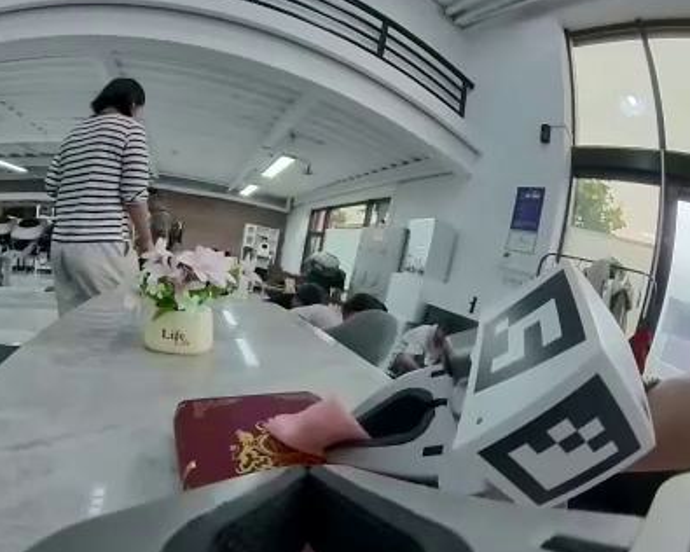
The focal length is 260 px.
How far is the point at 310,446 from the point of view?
0.176 m

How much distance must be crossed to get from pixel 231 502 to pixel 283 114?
362.5 centimetres

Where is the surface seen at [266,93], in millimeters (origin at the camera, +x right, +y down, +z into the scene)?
(-770, -2036, 2642)

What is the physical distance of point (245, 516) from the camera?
48 mm

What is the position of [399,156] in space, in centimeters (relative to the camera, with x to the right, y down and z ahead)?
(78.6, -171.1, 378.5)

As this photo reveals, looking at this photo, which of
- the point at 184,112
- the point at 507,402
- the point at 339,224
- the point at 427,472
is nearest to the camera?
the point at 507,402

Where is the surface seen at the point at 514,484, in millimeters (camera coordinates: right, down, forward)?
(73, 78, 78)

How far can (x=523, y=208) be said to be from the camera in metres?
2.582

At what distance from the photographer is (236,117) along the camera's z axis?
3.162 m

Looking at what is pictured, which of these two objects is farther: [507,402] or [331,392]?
[331,392]

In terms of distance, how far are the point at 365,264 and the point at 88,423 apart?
3720mm

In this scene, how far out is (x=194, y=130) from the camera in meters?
3.420

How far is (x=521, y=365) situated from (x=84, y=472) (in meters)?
0.309

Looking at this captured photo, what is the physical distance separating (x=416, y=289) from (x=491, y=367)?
2.942 metres

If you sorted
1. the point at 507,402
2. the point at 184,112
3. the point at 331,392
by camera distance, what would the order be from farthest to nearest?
the point at 184,112 > the point at 331,392 > the point at 507,402

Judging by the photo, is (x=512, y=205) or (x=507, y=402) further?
(x=512, y=205)

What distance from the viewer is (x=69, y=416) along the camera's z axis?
0.521 feet

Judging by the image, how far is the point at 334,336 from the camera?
1.081 m

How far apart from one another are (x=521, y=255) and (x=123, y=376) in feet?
10.111

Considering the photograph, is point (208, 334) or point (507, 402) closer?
point (507, 402)

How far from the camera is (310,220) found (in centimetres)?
578.2

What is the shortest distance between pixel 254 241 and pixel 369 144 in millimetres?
3092

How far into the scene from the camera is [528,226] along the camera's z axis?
251.7cm
